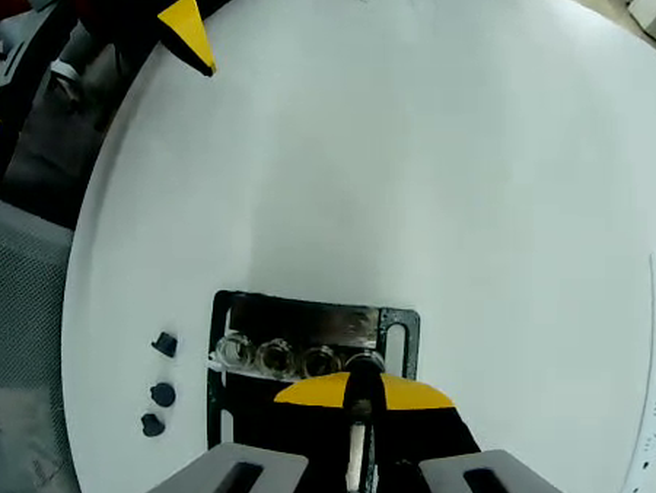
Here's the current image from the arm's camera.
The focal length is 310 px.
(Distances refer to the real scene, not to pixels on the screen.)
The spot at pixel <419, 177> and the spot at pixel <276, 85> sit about 15.0 cm from each other.
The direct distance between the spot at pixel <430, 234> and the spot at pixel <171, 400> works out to 22.4 cm.
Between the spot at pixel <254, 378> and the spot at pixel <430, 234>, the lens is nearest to the spot at pixel <254, 378>.
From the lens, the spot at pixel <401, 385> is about 9.7 cm away.
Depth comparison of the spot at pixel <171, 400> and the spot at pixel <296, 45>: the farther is the spot at pixel <296, 45>.
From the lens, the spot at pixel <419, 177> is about 21.5 cm away.
